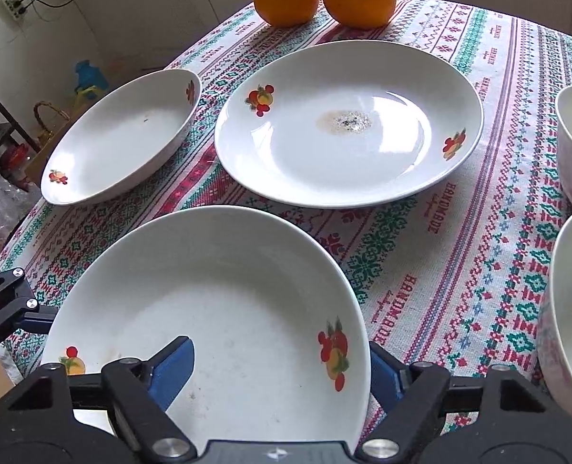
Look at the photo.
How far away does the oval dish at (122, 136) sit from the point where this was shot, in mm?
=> about 333 millimetres
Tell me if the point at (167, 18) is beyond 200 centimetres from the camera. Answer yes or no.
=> no
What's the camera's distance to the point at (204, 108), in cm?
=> about 32.5 centimetres
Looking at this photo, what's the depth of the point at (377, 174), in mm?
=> about 221 millimetres
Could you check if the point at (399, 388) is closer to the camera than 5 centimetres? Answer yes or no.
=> no
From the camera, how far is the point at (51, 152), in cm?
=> about 93.3 centimetres
